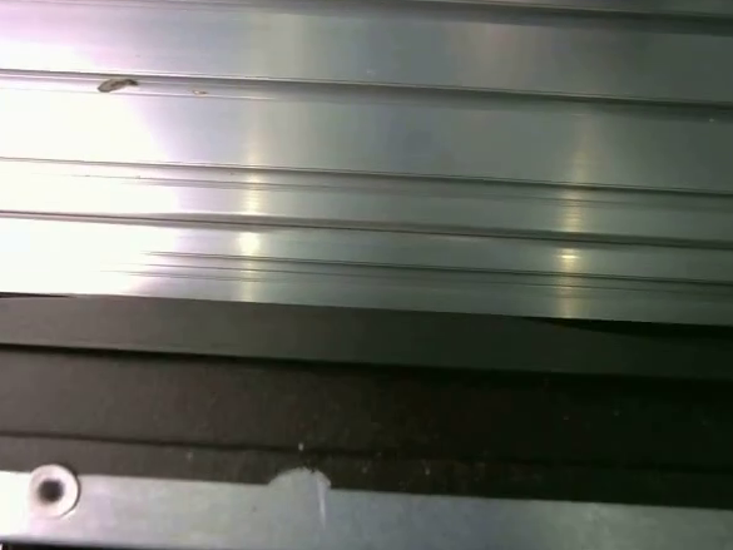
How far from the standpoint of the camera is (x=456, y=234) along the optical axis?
240mm

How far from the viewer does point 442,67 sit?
222mm

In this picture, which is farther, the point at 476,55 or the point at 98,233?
the point at 98,233

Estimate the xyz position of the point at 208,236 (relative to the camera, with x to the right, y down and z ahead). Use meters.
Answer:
(-0.077, -0.019, 0.242)

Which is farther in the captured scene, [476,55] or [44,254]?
[44,254]

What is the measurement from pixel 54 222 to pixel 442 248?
7.55 inches

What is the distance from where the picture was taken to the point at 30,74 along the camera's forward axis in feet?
0.736

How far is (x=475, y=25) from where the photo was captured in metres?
0.222

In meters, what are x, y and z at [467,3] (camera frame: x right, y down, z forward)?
(0.046, -0.123, 0.222)

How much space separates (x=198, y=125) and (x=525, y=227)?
160mm

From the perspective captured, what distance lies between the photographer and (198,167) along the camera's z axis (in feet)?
0.752

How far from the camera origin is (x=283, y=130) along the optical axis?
22.5 centimetres

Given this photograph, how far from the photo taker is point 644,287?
24.0cm

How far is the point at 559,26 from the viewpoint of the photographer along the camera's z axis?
0.221 meters

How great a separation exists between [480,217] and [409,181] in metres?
0.039

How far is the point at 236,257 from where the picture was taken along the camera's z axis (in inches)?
9.60

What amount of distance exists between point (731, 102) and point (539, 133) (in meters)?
0.087

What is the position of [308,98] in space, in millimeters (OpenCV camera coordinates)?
(-26, -80, 225)

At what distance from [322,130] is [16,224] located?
0.518ft

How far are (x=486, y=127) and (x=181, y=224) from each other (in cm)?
15.1
